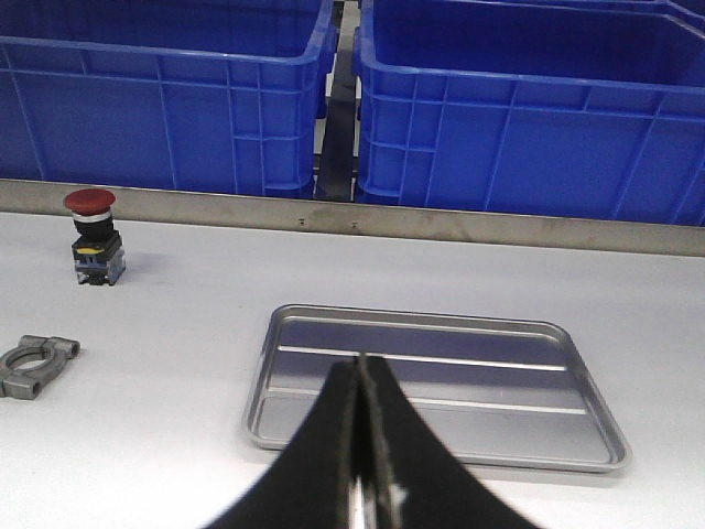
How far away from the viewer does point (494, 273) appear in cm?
53.2

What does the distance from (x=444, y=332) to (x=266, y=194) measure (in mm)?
252

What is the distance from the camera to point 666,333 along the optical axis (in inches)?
18.19

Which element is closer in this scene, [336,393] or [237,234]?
[336,393]

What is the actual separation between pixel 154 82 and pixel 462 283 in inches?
13.57

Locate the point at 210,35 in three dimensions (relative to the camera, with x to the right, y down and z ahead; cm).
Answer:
(-19.7, -30.7, 77.8)

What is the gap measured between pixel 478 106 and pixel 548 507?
1.146 feet

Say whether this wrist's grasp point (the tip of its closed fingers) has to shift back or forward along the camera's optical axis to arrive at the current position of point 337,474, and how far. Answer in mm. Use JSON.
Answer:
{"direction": "back", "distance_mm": 44}

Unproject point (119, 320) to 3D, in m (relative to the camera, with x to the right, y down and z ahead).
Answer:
(-0.181, 0.054, 0.430)

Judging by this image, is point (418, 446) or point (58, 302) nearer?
point (418, 446)

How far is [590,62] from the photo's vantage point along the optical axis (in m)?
0.784

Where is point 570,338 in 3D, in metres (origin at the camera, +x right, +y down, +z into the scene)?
(0.173, 0.068, 0.428)

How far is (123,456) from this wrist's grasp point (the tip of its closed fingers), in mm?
254

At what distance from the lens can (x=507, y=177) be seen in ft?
1.845

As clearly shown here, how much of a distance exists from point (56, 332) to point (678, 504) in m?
0.428

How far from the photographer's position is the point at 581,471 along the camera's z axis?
32.8 centimetres

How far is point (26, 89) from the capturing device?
20.52 inches

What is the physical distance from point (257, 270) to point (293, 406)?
183mm

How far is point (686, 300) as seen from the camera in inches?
20.09

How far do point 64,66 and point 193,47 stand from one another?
309 mm

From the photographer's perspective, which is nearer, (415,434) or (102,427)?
(415,434)

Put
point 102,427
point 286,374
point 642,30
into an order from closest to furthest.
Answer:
point 102,427 < point 286,374 < point 642,30

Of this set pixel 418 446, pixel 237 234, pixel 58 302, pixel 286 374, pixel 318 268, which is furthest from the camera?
pixel 237 234

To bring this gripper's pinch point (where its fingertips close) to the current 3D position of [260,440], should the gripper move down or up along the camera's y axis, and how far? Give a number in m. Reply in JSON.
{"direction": "down", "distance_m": 0.080}

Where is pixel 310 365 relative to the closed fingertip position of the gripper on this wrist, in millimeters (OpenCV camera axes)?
(-31, 50, 274)

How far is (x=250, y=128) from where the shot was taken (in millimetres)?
537

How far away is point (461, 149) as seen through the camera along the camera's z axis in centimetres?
54.4
